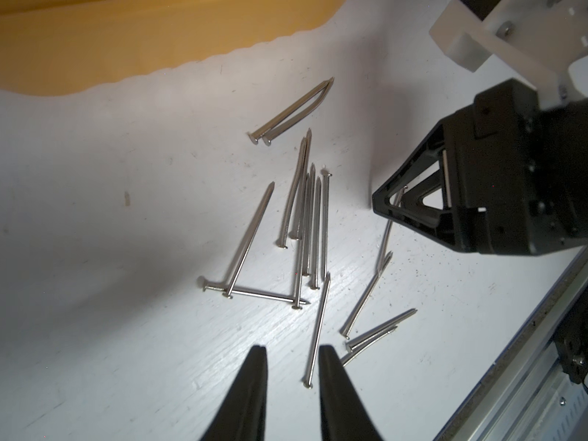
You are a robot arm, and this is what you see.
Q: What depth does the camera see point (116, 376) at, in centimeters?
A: 13.6 centimeters
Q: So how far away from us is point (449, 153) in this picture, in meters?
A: 0.124 meters
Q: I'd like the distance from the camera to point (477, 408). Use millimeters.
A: 250 millimeters
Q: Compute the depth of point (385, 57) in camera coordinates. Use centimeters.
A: 20.3 centimeters
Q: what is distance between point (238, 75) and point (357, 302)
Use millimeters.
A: 174 millimeters
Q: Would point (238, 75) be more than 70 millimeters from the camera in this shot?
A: yes
